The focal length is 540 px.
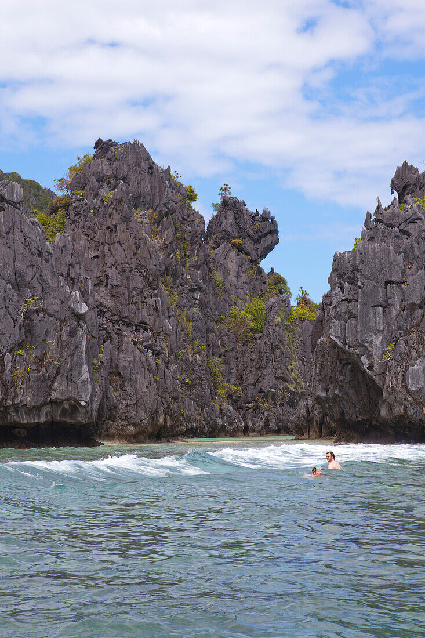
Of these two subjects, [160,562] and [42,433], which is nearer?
[160,562]

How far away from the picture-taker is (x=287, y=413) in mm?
79688

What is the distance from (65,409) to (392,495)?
27.7 m

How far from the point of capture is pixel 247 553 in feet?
28.2

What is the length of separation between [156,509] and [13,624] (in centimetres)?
657

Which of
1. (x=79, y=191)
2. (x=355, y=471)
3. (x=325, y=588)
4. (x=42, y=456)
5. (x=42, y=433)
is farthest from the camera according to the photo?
(x=79, y=191)

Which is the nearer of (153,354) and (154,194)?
(153,354)

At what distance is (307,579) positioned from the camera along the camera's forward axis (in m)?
7.22

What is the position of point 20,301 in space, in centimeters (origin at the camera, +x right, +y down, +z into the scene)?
(-1249, -115, 3531)

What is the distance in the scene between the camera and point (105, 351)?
47.8 meters

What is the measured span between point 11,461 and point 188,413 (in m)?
39.0

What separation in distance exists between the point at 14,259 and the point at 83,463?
65.9ft

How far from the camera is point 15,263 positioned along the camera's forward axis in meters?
35.8

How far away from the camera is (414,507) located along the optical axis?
12305mm

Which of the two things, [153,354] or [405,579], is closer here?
[405,579]

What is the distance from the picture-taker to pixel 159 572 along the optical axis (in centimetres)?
759

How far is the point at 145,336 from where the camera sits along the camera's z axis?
5028 centimetres

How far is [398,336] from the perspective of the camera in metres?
37.4

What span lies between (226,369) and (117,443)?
3534cm

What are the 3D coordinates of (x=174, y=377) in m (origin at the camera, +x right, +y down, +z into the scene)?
(-3.74, 5.69, 53.19)

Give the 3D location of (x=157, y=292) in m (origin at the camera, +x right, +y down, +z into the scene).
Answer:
(-5.37, -2.57, 53.09)

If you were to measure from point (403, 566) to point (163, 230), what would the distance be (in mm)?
59072

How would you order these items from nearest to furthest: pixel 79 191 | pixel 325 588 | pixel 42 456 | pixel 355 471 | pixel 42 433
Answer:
pixel 325 588 → pixel 355 471 → pixel 42 456 → pixel 42 433 → pixel 79 191
